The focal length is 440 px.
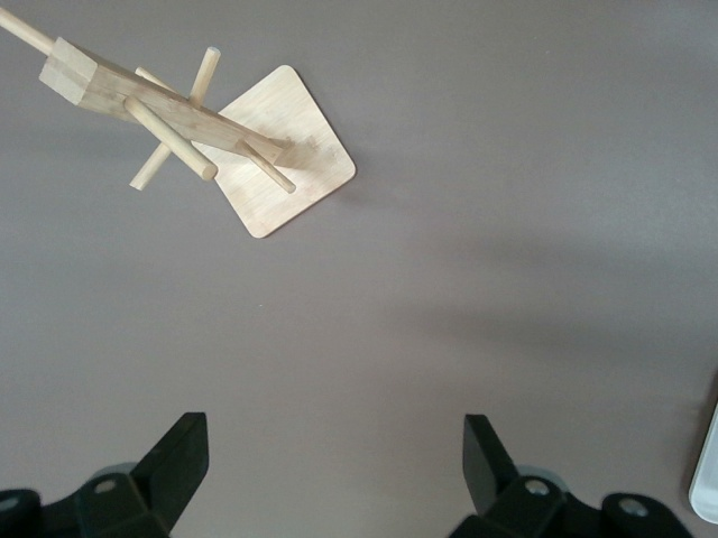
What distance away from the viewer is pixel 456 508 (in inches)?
23.51

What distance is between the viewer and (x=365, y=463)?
1.979ft

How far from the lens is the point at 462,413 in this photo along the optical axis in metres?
0.58

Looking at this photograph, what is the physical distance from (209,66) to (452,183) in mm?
321

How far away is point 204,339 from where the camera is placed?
60.4 cm

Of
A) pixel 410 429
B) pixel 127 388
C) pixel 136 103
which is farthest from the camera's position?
pixel 127 388

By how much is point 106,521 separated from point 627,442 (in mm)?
634

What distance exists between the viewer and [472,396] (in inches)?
22.53

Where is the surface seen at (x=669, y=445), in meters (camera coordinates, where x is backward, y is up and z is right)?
(-0.552, -0.220, 0.393)

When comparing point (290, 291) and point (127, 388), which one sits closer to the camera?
point (290, 291)

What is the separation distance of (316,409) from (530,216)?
0.38m

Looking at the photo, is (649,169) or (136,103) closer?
(136,103)

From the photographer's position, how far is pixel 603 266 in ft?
1.74

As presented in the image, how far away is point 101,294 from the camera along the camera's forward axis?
2.005ft

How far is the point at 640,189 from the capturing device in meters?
0.51

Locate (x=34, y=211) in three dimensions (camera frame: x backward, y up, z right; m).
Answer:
(-0.605, 0.088, -0.461)

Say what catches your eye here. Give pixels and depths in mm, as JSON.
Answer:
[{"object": "rack", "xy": [181, 119], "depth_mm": 308}]

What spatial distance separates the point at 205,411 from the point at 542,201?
535 millimetres
